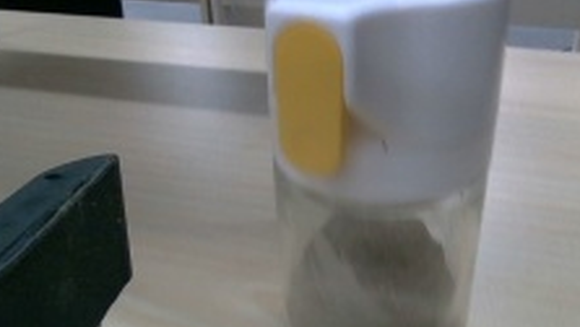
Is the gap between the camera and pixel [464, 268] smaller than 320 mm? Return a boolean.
true

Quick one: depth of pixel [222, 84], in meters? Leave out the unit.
0.375

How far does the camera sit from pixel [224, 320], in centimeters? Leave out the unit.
19.6

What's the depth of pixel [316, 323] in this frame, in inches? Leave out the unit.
6.1

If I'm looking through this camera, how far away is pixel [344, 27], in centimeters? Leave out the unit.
10.0

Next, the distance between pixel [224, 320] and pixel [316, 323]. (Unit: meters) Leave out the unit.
0.051

